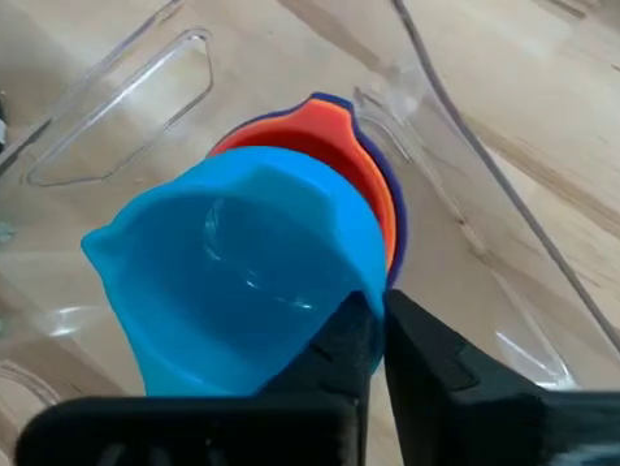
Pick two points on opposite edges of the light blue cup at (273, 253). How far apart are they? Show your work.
Actual size ~ 7.1 cm
Endpoints: (125, 331), (367, 204)
Apparent size = sqrt((367 - 125)**2 + (331 - 204)**2) = 273 px
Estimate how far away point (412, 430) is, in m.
0.08
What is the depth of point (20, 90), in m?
0.24
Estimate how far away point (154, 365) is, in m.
0.11
